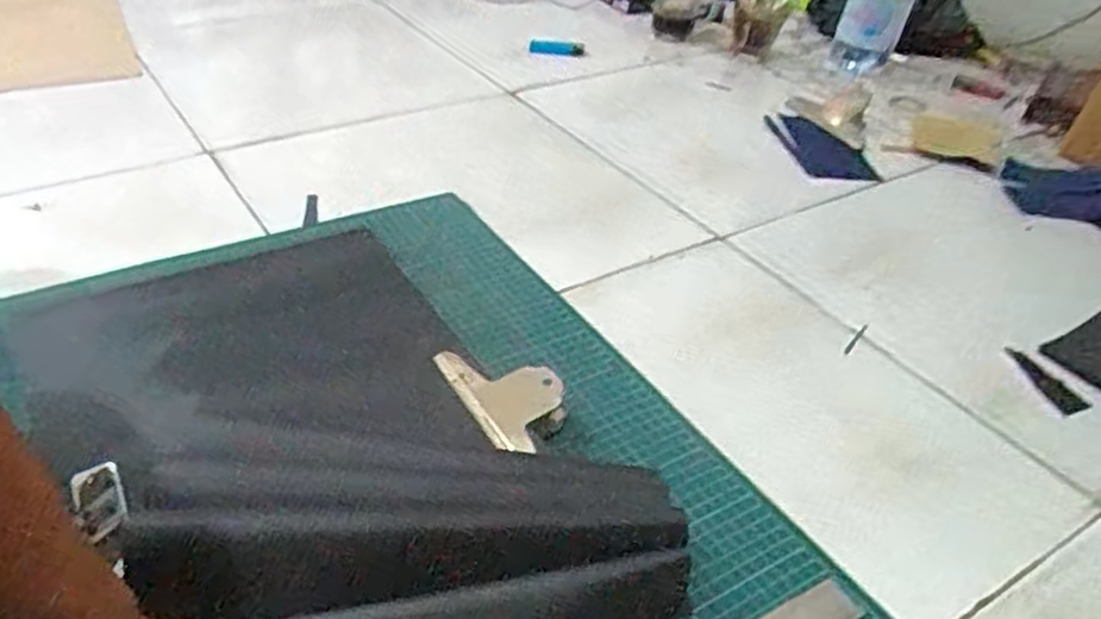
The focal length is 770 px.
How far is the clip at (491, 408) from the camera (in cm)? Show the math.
Edge pixels: (436, 368), (564, 388)
Actual size ≈ 9.7 cm
Size in the image = sqrt((564 - 436)^2 + (388 - 368)^2) = 130 px
Distance = focal length * actual size / size in the image = 770 * 9.7 / 130 = 57.5 cm
